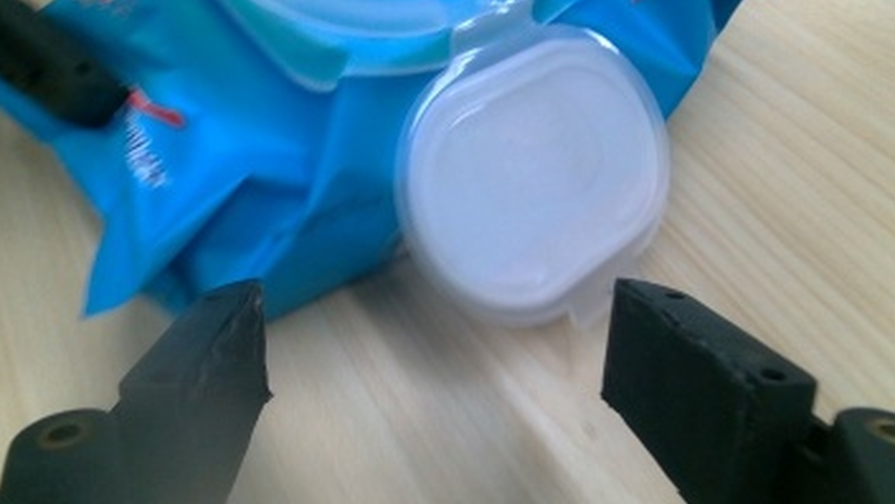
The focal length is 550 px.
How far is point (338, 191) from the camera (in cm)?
12.6
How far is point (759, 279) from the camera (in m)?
0.157
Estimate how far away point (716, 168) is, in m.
0.176
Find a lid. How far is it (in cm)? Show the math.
Position in the image: (536, 173)
Edge pixels: (459, 300), (610, 48)
Span in the image = sqrt((610 - 459)**2 + (300 - 48)**2) = 294 px
Actual span ~ 7.8 cm
Distance from the camera = focal length * actual span / span in the image = 550 * 7.8 / 294 = 14.6 cm
